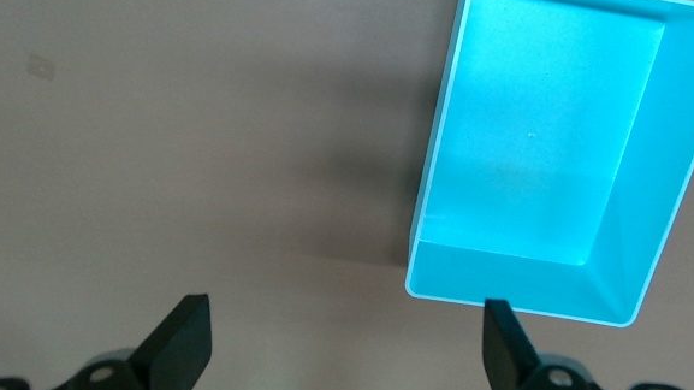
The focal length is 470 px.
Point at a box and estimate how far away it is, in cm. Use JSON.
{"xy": [558, 151], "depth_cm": 52.9}
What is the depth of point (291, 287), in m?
0.577
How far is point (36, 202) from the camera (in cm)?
54.5
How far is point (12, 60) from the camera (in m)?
0.498
